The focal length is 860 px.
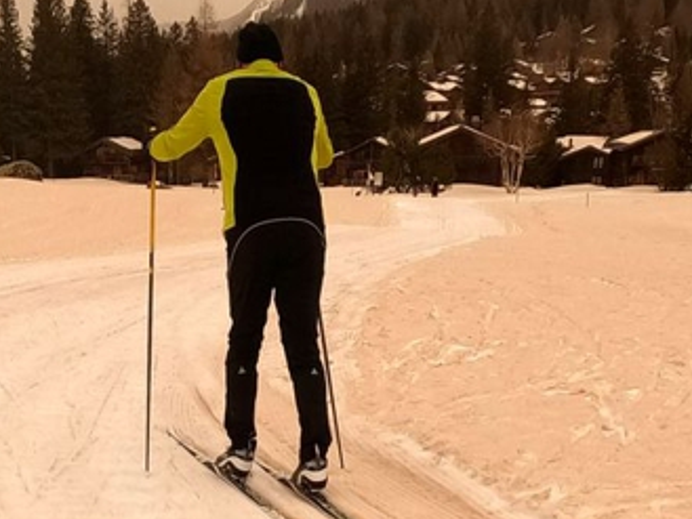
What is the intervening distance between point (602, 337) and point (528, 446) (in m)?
3.46

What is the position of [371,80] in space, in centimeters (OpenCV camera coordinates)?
(71, -1420, 7398)

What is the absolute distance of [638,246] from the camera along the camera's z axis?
21754 millimetres

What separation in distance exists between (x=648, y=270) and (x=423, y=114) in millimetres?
70499

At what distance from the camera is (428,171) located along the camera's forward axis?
66236mm

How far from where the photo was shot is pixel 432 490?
4.78 m

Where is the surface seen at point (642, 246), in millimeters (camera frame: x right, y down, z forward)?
(6181, -161, 21882)

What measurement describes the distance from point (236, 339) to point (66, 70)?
191ft

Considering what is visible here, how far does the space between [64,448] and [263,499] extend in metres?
1.27

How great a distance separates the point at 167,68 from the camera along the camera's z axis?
63364 mm

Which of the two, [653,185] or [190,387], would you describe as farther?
[653,185]

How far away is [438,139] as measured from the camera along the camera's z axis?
7222 cm

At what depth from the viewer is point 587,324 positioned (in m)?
9.37

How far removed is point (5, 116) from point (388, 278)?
5082cm

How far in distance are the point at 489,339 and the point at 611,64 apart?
84729 mm

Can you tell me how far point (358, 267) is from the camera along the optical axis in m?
14.4

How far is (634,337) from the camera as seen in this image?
345 inches

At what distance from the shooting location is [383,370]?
24.0ft

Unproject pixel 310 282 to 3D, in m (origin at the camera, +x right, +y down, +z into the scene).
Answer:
(-0.25, 0.13, 4.55)
